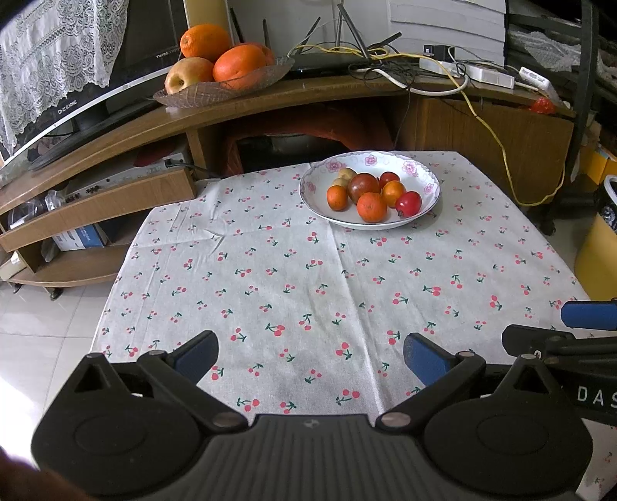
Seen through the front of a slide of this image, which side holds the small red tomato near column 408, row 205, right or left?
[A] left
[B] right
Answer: B
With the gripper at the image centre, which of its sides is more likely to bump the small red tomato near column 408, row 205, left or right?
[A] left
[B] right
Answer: B
